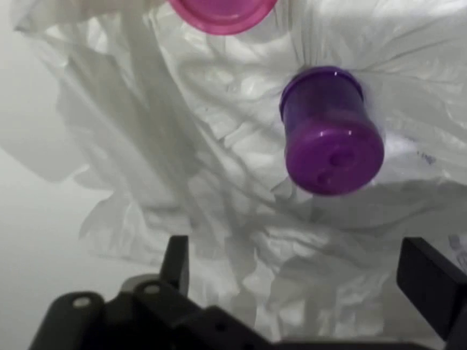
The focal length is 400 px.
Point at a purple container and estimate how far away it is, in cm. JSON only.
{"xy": [332, 134], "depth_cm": 17.8}
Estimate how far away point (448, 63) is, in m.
0.206
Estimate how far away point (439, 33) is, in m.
0.199
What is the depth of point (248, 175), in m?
0.255
